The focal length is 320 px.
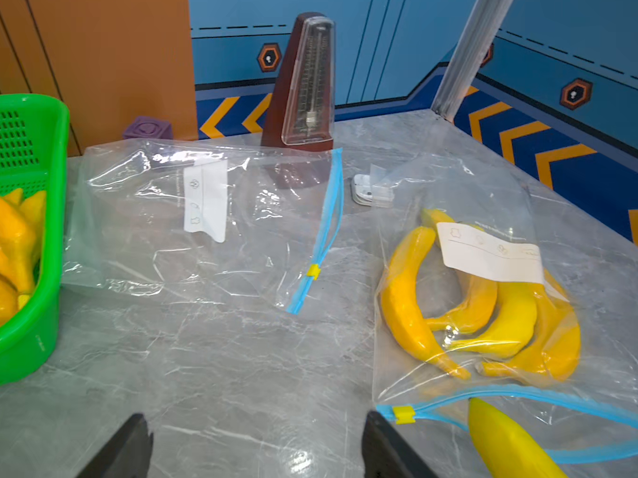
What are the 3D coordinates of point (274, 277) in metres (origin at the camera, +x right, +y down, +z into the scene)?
(-0.055, 0.043, 0.373)

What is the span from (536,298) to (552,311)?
17 millimetres

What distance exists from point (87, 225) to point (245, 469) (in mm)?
265

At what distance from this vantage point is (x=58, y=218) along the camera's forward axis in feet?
0.775

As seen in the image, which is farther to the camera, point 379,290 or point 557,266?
point 557,266

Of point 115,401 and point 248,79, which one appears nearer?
point 115,401

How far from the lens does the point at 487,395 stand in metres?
0.331

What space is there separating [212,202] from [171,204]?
0.160 feet

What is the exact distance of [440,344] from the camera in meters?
0.358

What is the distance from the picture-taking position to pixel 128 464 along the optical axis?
70 mm

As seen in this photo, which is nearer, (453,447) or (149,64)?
(453,447)

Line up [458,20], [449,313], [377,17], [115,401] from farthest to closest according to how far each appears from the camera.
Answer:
[458,20]
[377,17]
[449,313]
[115,401]

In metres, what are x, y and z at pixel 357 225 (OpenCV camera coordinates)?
(0.049, -0.018, 0.469)

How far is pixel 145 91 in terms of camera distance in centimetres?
47.5

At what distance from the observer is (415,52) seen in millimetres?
721

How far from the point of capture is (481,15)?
72.3cm

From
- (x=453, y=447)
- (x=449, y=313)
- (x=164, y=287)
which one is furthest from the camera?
(x=449, y=313)

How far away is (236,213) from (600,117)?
62.7 centimetres

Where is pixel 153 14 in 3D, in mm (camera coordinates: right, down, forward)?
(-234, -297, 421)

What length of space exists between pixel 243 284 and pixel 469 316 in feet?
0.809

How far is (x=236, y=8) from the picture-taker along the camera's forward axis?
19.03 inches

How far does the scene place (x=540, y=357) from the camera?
353mm

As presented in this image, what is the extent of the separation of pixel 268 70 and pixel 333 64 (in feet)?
0.624
